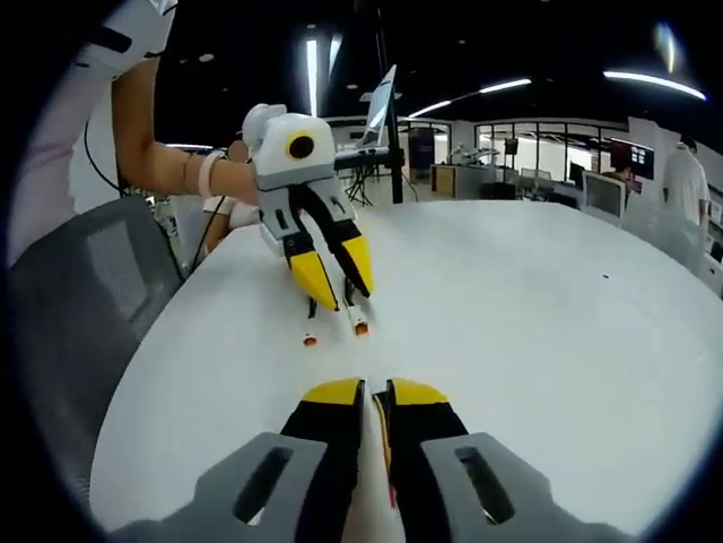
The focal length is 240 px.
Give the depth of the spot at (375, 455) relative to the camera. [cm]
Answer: 9.6
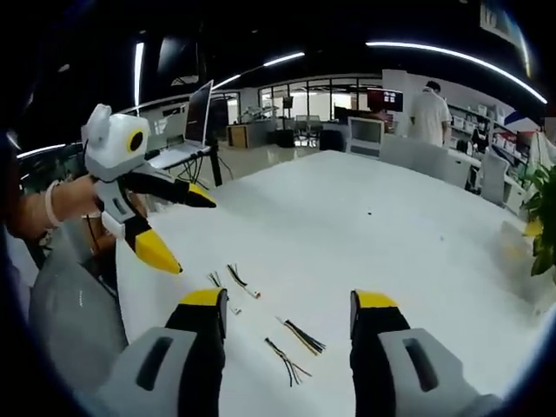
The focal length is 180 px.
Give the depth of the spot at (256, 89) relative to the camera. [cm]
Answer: 556.2
